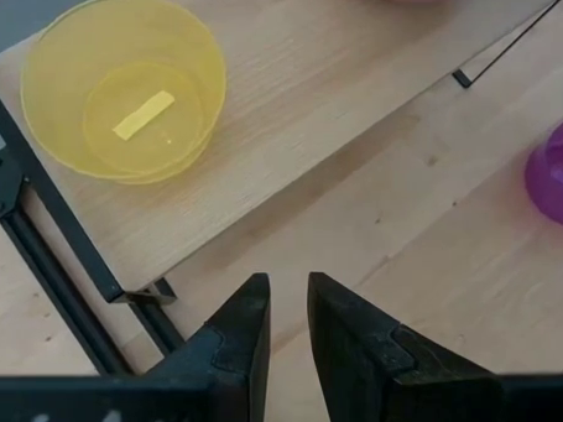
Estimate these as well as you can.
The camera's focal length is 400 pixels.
Q: What is the depth value of the point at [460, 234]?
[A] 0.424 metres [B] 0.199 metres [C] 0.902 metres [D] 1.917 metres
A: [A] 0.424 metres
Q: Tell me how far into the scene the point at [491, 173] sits, measured from the camera.
[A] 0.279 metres [B] 0.443 metres [C] 0.702 metres
A: [B] 0.443 metres
Q: Camera-to-point at [135, 193] range?
[A] 0.401 metres [B] 0.254 metres
A: [B] 0.254 metres
Q: Where along the depth axis is the point at [176, 151], counting from the camera?
[A] 0.260 metres [B] 0.136 metres
A: [A] 0.260 metres
Q: Is the point at [411, 113] more than 0.7 metres from where the picture was taken?
[A] No [B] Yes
A: [A] No
Q: Taking 1 metre as the threshold, is the point at [546, 36] beyond it from the camera?
[A] Yes [B] No
A: [B] No
